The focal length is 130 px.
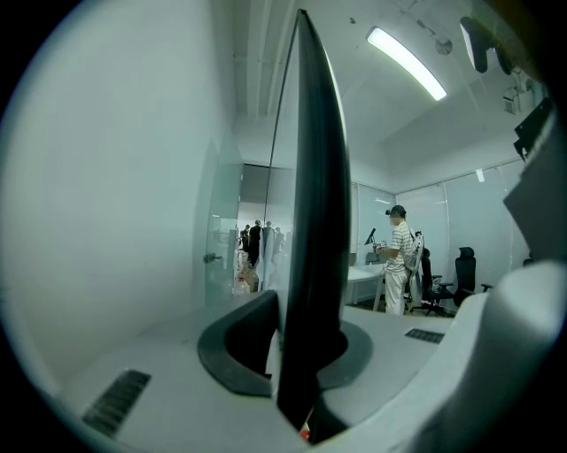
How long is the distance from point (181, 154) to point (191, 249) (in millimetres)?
803

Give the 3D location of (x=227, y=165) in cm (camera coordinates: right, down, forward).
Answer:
(-61.4, -65.3, 131.4)

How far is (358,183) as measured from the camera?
7.306ft

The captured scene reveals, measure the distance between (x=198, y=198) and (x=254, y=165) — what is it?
104.3cm

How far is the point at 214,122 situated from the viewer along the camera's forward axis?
3.913 ft

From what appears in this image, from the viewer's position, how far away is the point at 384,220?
7.778ft

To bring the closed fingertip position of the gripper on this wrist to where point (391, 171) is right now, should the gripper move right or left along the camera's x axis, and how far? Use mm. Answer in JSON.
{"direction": "right", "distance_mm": 2440}

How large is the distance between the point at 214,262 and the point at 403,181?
145.97 inches

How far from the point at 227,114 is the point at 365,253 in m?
3.193

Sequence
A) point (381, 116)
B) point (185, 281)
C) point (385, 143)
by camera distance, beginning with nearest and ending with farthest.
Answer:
point (185, 281) → point (381, 116) → point (385, 143)

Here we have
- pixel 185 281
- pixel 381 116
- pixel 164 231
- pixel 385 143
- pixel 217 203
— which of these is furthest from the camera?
pixel 385 143

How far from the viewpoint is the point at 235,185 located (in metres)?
1.688

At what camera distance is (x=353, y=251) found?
2.169m

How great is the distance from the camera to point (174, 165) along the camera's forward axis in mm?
707

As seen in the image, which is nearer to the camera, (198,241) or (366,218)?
(198,241)

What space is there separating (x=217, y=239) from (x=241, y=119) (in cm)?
194.0

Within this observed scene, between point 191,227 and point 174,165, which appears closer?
point 174,165

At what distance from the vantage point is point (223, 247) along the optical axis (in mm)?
1463

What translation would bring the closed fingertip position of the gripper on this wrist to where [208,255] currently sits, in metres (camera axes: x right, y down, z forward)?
(-0.686, 0.221, 0.987)

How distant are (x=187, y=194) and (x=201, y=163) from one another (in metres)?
0.383

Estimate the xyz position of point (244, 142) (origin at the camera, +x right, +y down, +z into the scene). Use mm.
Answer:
(-606, -1270, 1801)

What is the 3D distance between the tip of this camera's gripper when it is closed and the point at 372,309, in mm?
2902

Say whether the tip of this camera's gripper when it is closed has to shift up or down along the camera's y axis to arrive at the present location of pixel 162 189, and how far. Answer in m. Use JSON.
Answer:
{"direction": "up", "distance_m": 0.269}

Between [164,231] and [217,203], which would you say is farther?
[217,203]

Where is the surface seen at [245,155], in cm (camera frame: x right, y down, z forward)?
(-56.2, -103.5, 180.5)

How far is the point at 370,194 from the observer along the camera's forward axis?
229.1cm

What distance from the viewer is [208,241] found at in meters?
1.075
